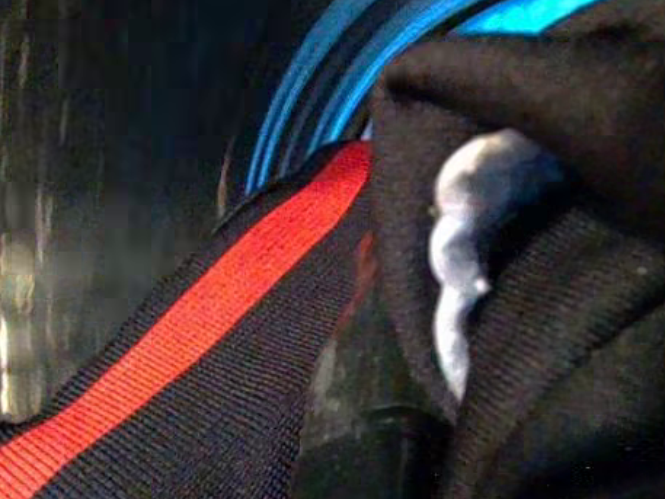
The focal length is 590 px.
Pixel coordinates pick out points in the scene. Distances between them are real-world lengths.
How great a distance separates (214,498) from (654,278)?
64mm

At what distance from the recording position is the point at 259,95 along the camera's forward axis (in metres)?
0.461

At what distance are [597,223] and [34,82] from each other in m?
0.327

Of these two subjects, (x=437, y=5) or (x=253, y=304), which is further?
(x=437, y=5)

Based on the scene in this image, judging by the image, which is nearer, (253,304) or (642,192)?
(642,192)

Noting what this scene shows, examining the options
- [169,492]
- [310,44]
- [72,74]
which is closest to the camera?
[169,492]

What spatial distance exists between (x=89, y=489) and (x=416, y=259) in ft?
0.205

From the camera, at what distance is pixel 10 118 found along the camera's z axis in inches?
12.56

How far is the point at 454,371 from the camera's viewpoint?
0.060 meters

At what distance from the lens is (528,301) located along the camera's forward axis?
0.059 metres

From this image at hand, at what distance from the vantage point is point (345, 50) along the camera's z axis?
1.543 ft

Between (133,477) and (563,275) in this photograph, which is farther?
(133,477)

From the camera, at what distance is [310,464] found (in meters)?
0.062

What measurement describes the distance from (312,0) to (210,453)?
0.413 metres

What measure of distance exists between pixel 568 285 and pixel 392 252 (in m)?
0.019

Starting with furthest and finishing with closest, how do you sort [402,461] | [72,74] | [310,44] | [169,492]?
[310,44] → [72,74] → [169,492] → [402,461]

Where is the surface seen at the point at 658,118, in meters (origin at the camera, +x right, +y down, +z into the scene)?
(0.037, -0.015, 0.062)

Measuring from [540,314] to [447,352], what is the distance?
0.41 inches

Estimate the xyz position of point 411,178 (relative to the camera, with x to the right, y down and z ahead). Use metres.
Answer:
(0.008, -0.008, 0.062)

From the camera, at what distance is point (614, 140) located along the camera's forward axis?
6.4 cm

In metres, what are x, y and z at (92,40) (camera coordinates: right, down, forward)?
(-0.130, -0.114, 0.330)

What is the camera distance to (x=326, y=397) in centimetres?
6.4

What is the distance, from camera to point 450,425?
0.060m
